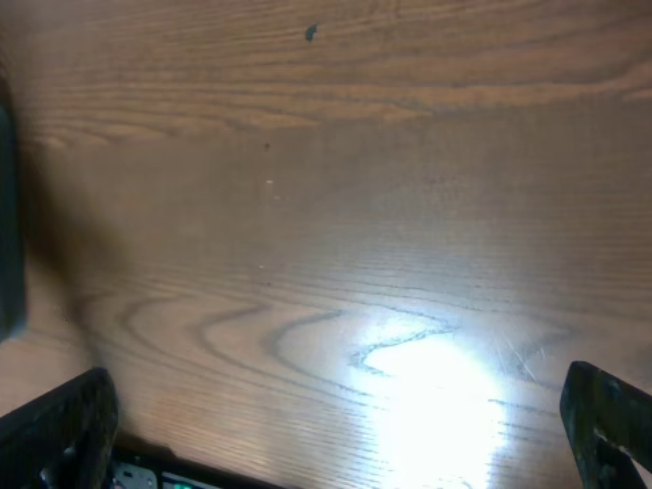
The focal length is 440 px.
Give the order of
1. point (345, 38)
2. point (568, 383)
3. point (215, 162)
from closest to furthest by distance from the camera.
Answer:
1. point (568, 383)
2. point (345, 38)
3. point (215, 162)

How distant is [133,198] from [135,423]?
28.3 centimetres

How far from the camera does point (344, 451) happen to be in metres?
0.443

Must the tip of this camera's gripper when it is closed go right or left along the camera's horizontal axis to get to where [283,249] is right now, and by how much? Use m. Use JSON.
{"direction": "left", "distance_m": 0.044}

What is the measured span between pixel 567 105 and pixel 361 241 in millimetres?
199

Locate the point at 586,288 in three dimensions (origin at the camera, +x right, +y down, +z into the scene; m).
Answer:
(0.203, 0.034, 0.340)

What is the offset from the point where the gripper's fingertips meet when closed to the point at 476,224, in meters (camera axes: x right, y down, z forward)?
(0.125, -0.051, 0.273)

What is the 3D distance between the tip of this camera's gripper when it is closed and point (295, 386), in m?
0.381

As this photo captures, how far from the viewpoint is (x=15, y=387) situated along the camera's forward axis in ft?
2.138

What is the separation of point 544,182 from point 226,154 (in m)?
0.301

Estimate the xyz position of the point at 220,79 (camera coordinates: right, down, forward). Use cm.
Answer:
(-10.8, -16.9, 45.1)

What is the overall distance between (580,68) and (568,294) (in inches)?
6.79

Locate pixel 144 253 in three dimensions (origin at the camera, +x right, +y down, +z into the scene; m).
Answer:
(-0.213, 0.010, 0.519)

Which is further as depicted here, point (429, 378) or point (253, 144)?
point (253, 144)

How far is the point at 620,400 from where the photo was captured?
0.075 meters

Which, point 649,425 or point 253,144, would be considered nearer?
point 649,425

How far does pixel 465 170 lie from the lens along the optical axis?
0.367m

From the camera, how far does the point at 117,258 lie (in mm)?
538

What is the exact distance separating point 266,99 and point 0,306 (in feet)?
1.527

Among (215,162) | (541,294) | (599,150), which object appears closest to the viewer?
(599,150)

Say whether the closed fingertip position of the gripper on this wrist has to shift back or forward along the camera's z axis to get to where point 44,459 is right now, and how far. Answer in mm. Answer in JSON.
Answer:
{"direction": "back", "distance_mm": 22}

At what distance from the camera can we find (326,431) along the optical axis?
0.449 m

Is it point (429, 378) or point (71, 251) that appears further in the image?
point (71, 251)

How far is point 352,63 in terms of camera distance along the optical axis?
394mm

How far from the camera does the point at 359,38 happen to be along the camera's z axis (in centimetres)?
38.9

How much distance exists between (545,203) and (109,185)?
1.549 ft

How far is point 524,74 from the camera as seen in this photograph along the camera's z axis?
340 millimetres
